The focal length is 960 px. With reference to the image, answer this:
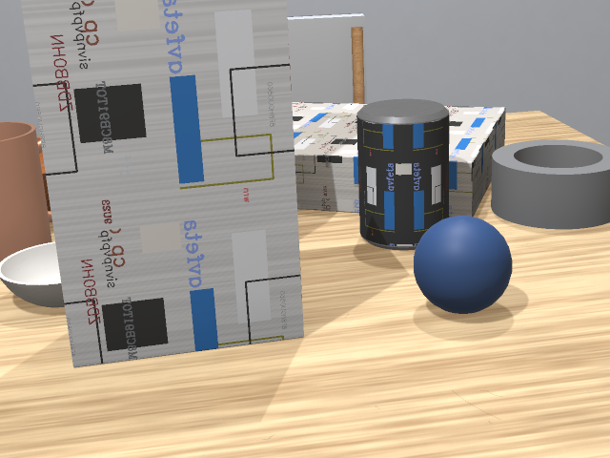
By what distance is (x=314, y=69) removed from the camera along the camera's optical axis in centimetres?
230.9

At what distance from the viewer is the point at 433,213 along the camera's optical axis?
76.6 centimetres

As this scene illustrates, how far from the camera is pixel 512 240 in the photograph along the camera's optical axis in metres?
0.783

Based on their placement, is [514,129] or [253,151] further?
[514,129]

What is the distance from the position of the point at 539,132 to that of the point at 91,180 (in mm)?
677

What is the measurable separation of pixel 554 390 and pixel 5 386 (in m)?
0.331

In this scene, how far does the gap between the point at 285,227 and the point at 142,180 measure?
0.094 meters

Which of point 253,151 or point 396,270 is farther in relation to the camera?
point 396,270

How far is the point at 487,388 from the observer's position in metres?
0.559

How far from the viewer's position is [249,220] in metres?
0.599

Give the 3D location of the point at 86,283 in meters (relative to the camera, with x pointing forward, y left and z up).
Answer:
(0.591, 0.135, -0.034)

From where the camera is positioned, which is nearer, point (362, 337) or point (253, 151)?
point (253, 151)

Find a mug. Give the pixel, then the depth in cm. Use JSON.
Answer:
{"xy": [21, 190], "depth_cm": 75.9}

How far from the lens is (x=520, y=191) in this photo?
0.809 metres

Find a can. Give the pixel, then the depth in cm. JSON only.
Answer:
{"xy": [402, 171], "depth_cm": 74.8}

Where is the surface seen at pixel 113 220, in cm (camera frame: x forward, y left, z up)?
(58.1, 11.6, 0.5)

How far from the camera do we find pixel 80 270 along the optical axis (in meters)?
0.587

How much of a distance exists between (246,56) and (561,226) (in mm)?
359

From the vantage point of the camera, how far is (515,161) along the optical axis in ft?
2.719

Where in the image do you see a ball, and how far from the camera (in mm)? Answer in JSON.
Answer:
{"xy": [462, 264], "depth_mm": 619}
